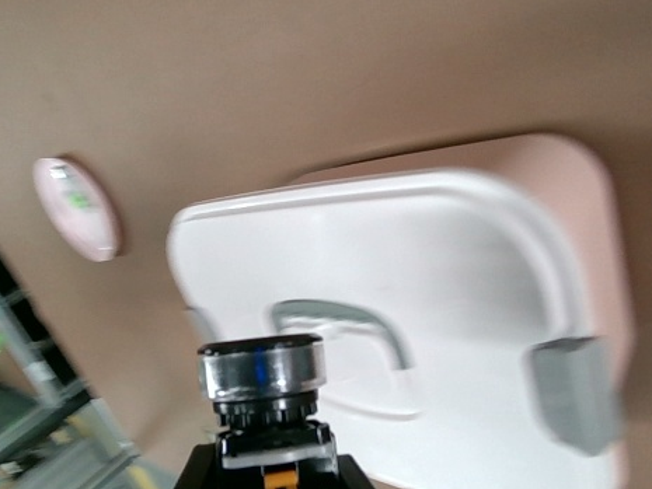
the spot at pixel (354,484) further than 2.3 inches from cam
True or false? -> True.
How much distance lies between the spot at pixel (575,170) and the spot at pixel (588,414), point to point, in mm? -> About 141 millimetres.
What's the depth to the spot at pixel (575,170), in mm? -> About 320 millimetres.
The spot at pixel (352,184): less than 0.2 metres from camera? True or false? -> False.
